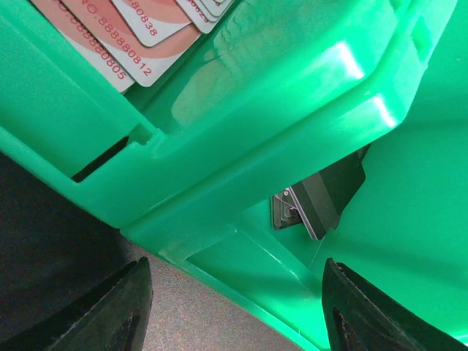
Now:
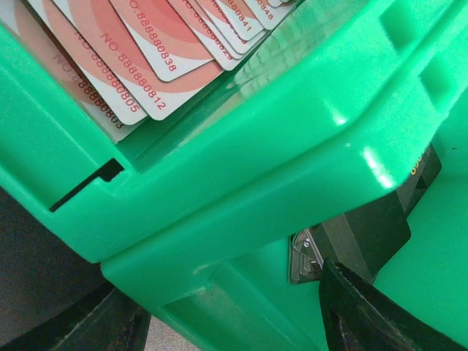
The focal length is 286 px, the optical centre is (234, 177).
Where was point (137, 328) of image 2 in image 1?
on the gripper
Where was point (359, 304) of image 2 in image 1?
on the gripper
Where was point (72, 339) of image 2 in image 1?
on the gripper
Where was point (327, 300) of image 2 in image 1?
on the gripper
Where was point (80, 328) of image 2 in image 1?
on the gripper
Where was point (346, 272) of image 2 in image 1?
on the gripper
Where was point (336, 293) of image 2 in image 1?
on the gripper
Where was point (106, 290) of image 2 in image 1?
on the gripper
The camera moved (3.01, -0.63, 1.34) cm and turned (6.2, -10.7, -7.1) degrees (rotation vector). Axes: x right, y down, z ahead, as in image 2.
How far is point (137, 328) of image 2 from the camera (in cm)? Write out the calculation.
Same point in image 1: it moves with the camera, so can't triangulate
Depth ~ 8.2 cm
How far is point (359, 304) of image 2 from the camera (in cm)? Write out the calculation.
Same point in image 1: it moves with the camera, so can't triangulate
Depth ~ 6.5 cm
